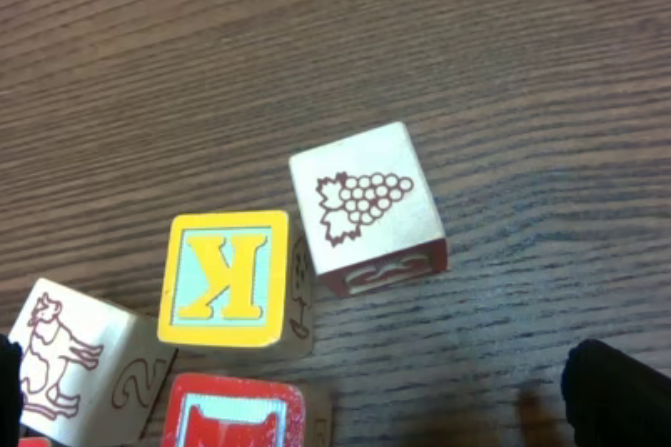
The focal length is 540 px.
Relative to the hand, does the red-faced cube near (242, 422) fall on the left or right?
left
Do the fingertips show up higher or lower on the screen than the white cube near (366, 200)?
lower
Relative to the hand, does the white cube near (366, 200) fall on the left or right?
right
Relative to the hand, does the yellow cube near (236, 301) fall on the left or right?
left
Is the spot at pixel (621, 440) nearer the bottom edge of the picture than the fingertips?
yes
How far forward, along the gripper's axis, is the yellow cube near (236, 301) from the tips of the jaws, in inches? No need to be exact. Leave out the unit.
1
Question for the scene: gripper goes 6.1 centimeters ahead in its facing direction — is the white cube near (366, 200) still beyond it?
no
